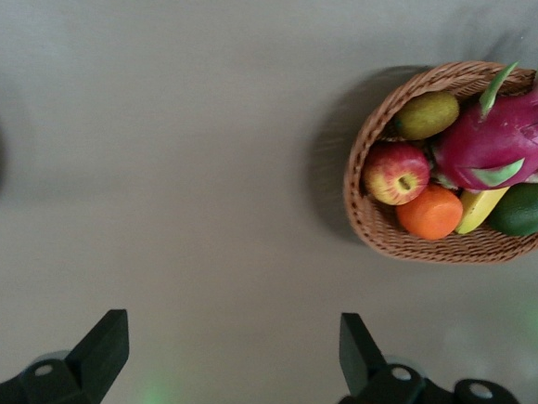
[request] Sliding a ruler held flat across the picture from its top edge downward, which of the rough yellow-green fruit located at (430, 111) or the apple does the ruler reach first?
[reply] the rough yellow-green fruit
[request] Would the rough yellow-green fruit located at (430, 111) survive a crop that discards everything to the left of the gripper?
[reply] yes
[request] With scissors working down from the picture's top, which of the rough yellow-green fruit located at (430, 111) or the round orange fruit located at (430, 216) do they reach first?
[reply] the rough yellow-green fruit
